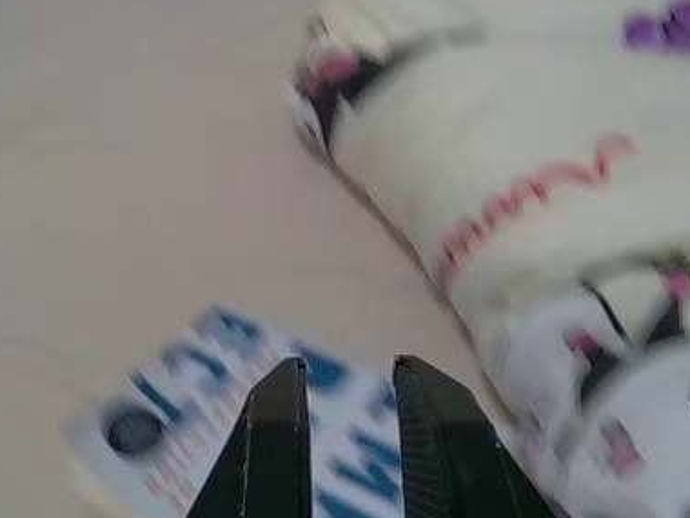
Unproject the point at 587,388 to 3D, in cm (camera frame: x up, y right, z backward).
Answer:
(-5.1, 9.5, -30.0)

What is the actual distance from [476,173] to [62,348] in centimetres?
29.4

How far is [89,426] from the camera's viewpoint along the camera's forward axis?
14.78 inches

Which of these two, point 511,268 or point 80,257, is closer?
point 511,268

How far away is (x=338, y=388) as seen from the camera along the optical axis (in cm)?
41.8

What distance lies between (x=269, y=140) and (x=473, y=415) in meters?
0.508

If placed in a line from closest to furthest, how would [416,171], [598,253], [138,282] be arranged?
[598,253]
[416,171]
[138,282]

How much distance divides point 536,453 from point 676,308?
0.268ft

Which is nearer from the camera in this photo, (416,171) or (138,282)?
(416,171)

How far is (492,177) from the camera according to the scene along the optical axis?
0.376 m

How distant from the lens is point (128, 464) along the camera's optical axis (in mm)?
368

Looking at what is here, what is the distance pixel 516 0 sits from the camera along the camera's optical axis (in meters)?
0.553

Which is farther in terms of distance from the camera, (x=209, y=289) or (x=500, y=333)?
(x=209, y=289)

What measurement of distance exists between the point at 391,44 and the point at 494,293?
0.238 metres

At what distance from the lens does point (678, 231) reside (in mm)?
319

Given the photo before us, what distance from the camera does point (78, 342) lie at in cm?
48.4

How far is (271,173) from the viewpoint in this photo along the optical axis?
55.9 cm

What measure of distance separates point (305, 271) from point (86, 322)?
0.512 ft

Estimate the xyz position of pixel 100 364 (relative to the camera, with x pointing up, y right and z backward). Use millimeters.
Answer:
(-69, -160, -469)

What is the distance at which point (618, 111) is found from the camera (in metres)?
0.363

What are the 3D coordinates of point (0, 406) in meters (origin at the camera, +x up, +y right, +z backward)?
(-0.096, -0.225, -0.461)

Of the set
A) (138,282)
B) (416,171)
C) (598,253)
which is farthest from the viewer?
(138,282)

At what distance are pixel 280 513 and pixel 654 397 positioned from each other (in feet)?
0.800
